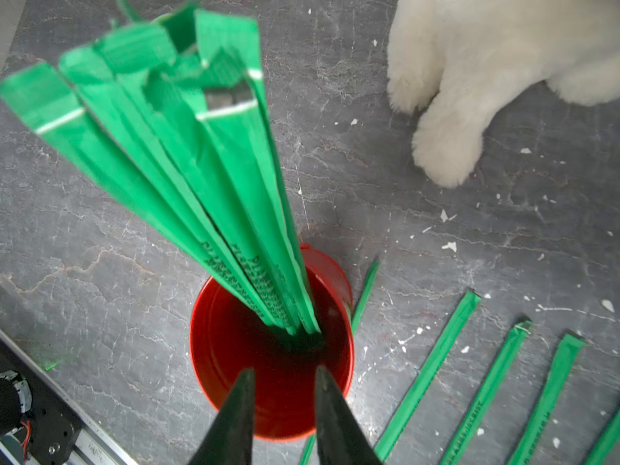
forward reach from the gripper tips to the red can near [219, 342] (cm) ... 6.0
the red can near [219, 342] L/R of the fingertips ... left
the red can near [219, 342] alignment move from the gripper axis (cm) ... 4.6 to the left, 4.8 down
